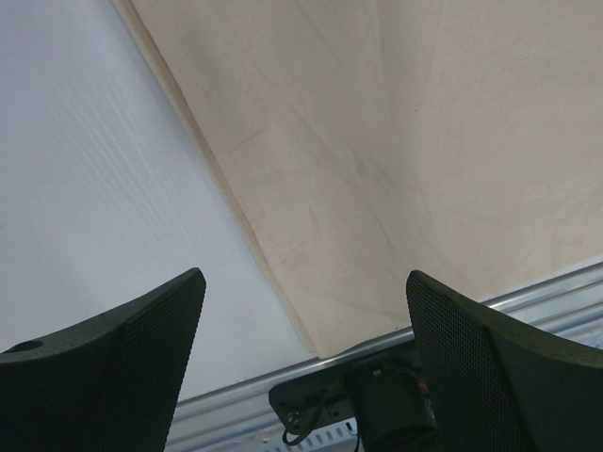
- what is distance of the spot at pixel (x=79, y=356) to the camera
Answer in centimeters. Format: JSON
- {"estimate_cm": 7}
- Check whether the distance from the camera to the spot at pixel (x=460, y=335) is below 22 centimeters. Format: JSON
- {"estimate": true}
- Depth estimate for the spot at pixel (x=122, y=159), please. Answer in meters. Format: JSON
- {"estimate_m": 0.21}
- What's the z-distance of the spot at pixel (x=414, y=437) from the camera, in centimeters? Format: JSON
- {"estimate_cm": 25}
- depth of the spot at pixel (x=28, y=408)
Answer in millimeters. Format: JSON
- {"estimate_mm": 57}
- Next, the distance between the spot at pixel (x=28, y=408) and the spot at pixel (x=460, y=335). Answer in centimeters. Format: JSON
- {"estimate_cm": 9}
